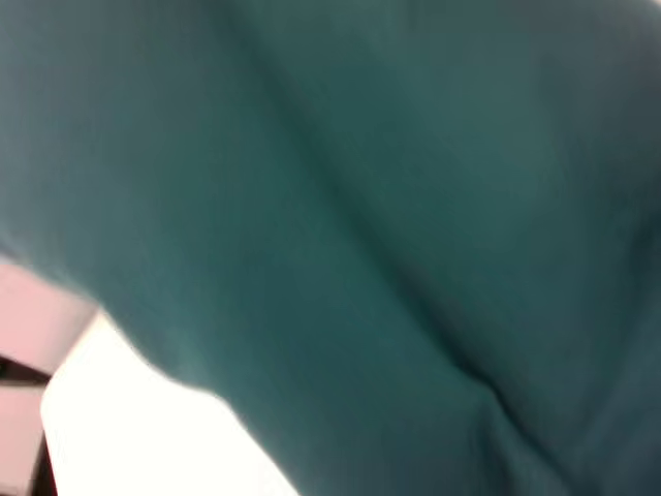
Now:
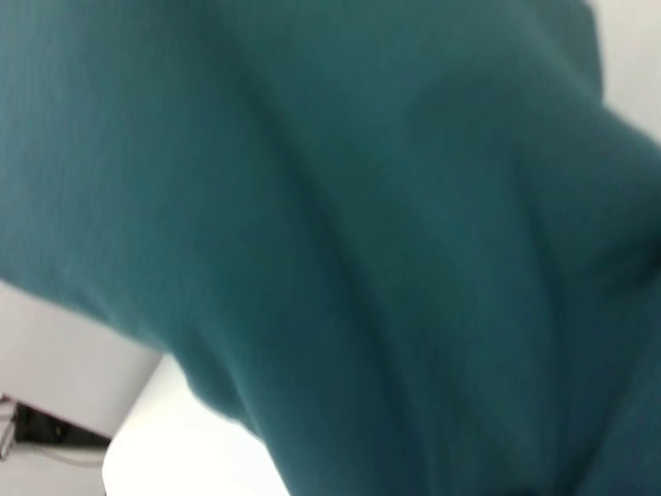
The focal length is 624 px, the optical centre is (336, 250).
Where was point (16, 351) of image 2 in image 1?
out of view
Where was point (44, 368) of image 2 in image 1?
out of view
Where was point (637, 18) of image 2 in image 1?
out of view
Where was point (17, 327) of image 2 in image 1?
out of view
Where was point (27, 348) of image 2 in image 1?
out of view
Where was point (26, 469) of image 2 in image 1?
out of view
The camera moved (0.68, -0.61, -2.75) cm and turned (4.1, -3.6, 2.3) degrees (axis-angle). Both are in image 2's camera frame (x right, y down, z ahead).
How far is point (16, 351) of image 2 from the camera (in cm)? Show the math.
Same point in image 1: out of view, so can't triangulate
Estimated depth ≈ 64.3 cm
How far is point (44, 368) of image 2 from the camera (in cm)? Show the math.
Same point in image 1: out of view, so can't triangulate
Estimated depth ≈ 65.8 cm
